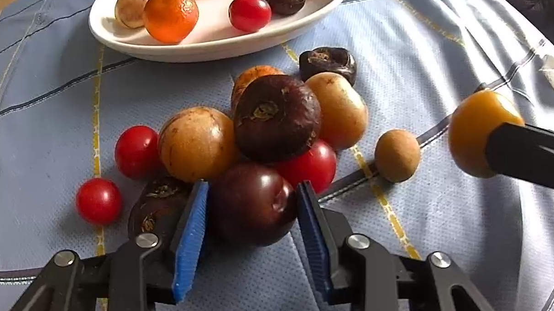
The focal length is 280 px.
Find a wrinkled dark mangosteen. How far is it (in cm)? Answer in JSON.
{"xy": [276, 119], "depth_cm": 12.2}
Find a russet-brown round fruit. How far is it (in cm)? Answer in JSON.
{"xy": [196, 143], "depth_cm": 12.5}
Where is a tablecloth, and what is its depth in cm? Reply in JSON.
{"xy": [28, 112], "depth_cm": 20.2}
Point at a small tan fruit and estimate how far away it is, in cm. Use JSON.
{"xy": [397, 154], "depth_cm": 13.2}
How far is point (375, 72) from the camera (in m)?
0.20
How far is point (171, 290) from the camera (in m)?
0.06
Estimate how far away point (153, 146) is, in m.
0.14
